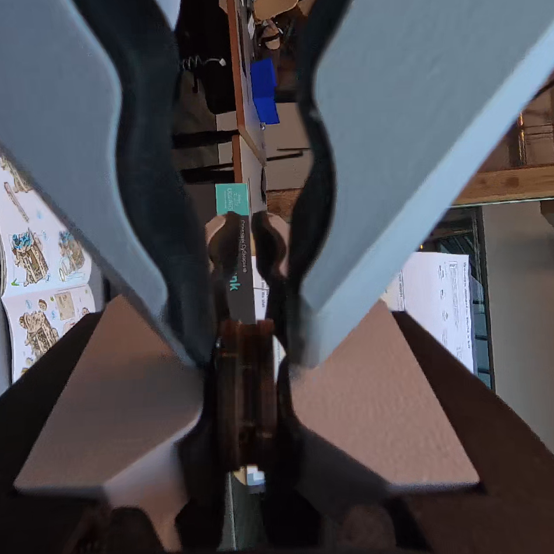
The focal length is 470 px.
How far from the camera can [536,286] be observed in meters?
4.131

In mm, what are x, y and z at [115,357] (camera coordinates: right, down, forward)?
(-29, 14, 84)

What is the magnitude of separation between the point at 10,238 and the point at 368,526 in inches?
15.83

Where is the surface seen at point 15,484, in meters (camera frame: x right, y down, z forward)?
(-0.036, 0.028, 0.064)

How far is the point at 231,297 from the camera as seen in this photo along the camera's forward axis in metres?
0.565

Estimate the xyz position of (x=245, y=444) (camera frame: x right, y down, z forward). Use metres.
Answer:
(-0.005, 0.027, 0.077)

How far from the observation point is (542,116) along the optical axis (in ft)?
15.218

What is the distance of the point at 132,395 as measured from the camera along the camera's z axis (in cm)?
7.7

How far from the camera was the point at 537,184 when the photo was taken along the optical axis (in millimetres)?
2845

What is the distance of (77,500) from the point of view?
0.063 metres

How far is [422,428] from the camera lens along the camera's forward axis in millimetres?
74

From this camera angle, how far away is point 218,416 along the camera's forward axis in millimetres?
75

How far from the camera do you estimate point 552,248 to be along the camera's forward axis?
13.497 ft
